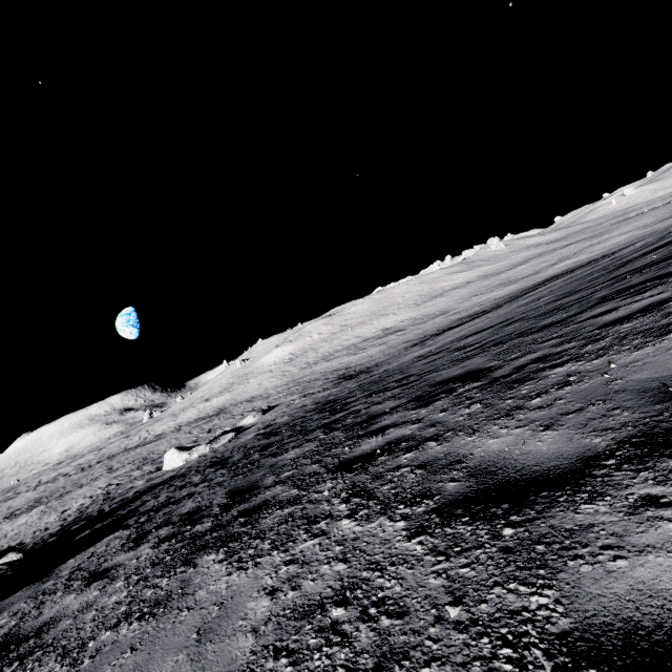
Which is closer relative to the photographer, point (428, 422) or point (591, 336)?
point (428, 422)

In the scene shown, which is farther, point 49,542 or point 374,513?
point 49,542

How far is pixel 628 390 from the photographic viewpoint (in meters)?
2.54

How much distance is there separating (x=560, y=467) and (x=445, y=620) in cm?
115

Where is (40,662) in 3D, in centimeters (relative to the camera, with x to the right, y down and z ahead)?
(-238, 262, 270)

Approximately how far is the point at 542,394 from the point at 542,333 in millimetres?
3576

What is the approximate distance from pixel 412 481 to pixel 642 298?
508cm

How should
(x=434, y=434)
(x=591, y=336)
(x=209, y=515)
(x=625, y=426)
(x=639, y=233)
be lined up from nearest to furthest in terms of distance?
1. (x=625, y=426)
2. (x=434, y=434)
3. (x=591, y=336)
4. (x=209, y=515)
5. (x=639, y=233)

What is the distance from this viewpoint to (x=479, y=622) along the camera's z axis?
131 cm

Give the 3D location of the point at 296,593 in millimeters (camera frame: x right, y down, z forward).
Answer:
(-236, 1546, 2016)

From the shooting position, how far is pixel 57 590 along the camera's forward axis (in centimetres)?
469

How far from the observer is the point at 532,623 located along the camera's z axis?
121 cm

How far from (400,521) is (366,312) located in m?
72.1

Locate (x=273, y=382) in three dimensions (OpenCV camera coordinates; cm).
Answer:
(-982, 734, 5281)

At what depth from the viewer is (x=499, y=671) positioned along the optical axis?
3.64 feet

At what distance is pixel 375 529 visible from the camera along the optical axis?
7.55ft

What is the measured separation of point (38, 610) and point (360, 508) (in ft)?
15.2

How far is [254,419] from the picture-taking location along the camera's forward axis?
26828 millimetres

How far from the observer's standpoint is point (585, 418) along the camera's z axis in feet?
7.98

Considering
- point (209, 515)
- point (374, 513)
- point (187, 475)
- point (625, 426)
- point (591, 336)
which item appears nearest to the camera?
point (625, 426)

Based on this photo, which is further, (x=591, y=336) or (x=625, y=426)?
(x=591, y=336)

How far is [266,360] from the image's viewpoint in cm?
7438

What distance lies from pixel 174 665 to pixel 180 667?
0.21 feet
